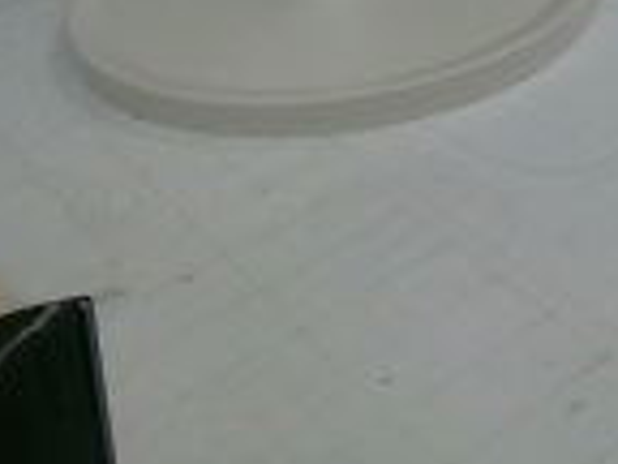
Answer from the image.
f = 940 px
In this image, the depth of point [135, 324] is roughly 9.7 in.
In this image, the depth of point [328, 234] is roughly 10.4 in.
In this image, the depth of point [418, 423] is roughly 8.0 in.
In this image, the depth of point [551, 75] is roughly 12.2 in.
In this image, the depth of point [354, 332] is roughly 9.1 in.
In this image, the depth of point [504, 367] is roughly 8.3 in.
